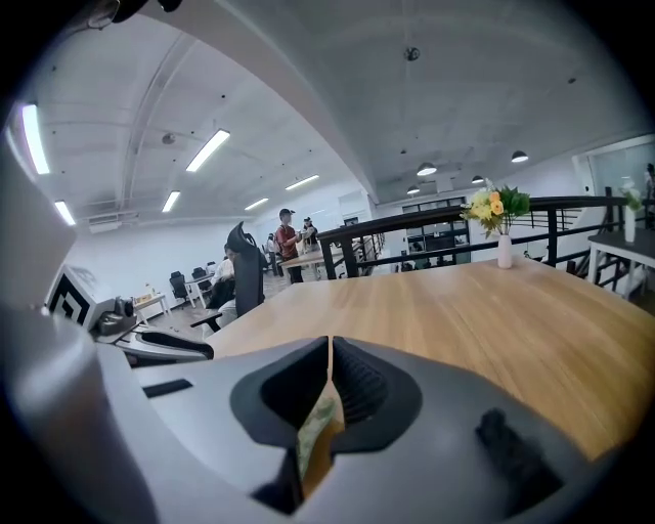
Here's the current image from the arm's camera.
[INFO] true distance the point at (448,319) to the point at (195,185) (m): 5.91
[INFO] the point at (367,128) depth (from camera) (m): 2.87
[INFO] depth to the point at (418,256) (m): 0.85
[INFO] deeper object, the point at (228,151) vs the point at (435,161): point at (435,161)
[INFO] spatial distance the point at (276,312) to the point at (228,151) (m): 4.32
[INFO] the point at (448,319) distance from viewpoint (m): 0.28
